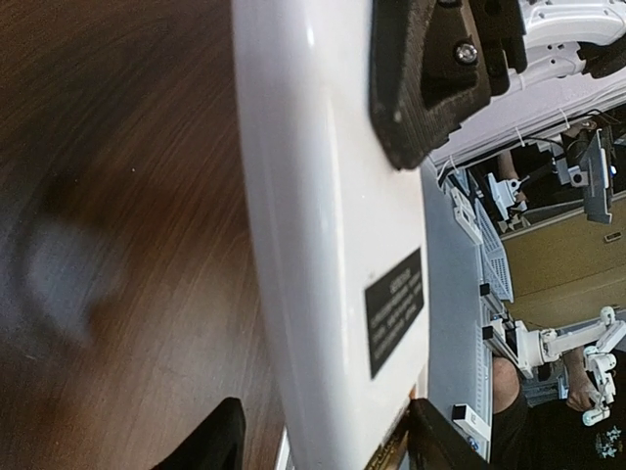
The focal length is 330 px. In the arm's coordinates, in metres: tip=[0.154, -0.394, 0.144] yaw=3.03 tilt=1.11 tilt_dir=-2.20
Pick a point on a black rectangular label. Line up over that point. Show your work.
Black rectangular label: pixel (394, 299)
Where the gripper would land: (169, 394)
Error right in the image: about -0.023 m (measured parallel to the ground, though from here the point appears right of the landing spot)
Error up in the image: about 0.025 m
Image right, in the arm's axes = (cos(yaw), sin(yaw)) = (cos(3.03), sin(3.03)) = (-0.994, 0.111)
Image up, in the arm's axes = (-sin(yaw), cos(yaw)) = (-0.111, -0.994)
Move = error right * image right + error up * image up = -0.023 * (-0.994, 0.111) + 0.025 * (-0.111, -0.994) = (0.020, -0.027) m
New position = tip + move = (0.154, -0.394) + (0.020, -0.027) = (0.174, -0.421) m
Distance to move = sqrt(0.020^2 + (-0.027)^2) = 0.034 m
Lined up before moving (within 0.02 m)? 0.034 >= 0.02, so no
